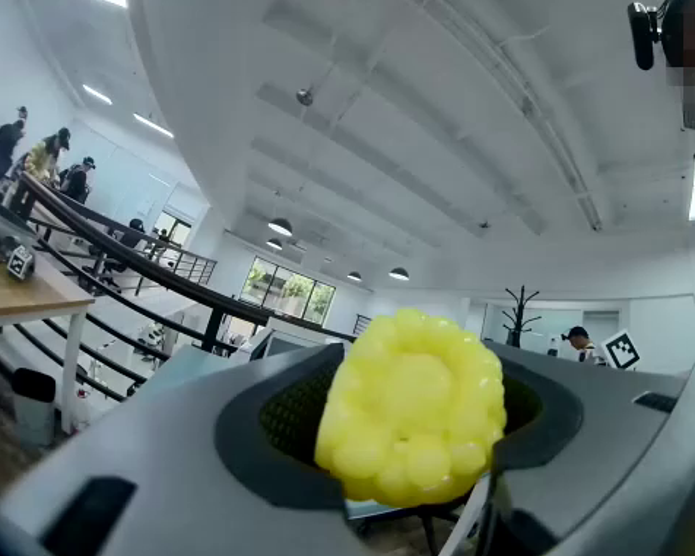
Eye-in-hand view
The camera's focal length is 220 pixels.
From the viewpoint of this photo, pixel (x=568, y=247) is 288 centimeters away.
The depth of pixel (x=412, y=108) is 208 centimeters.
The camera is separated from pixel (x=516, y=145) by 194 centimeters.
Between pixel (x=392, y=126) and pixel (x=555, y=229), the more distant from the lens is pixel (x=555, y=229).
The camera sees pixel (x=362, y=70) at a depth of 181 centimeters.
In camera coordinates, pixel (x=451, y=108) has a depth of 191 centimeters.
The distance separating pixel (x=412, y=108) and pixel (x=392, y=126) is roughly 58 centimeters.
